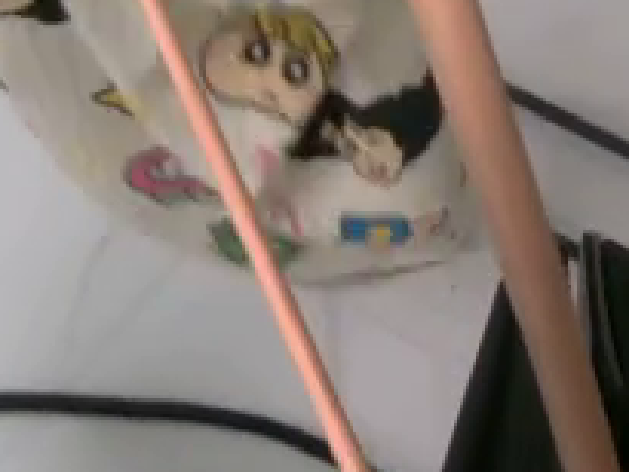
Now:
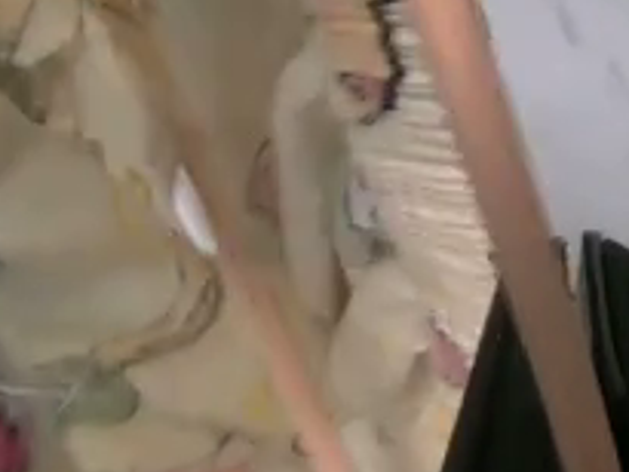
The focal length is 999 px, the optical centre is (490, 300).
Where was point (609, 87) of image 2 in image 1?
out of view
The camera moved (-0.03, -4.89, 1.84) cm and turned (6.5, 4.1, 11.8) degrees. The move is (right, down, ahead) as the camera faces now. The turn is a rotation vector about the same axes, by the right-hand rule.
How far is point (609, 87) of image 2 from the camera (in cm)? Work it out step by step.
Same point in image 1: out of view, so can't triangulate
Depth ≈ 130.1 cm
